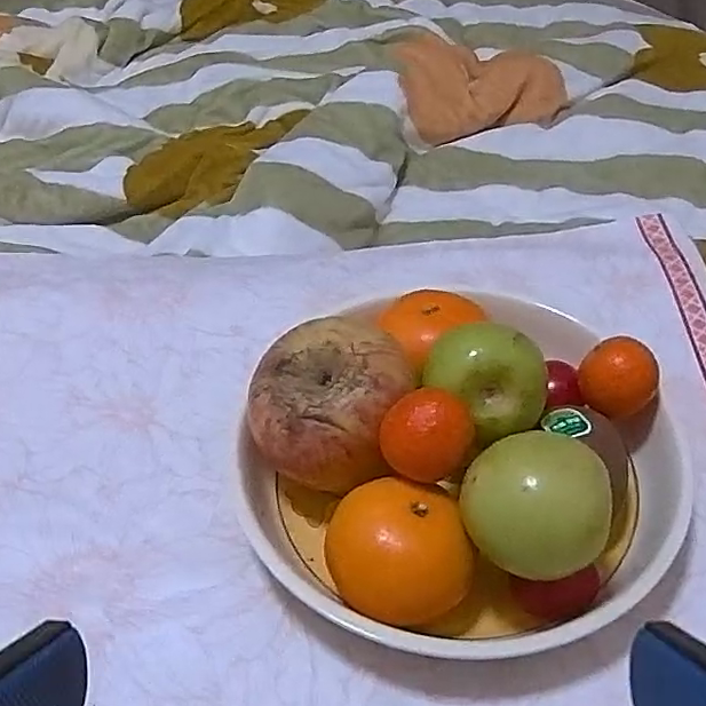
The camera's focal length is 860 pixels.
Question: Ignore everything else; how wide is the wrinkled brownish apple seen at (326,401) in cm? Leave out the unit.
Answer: 5.9

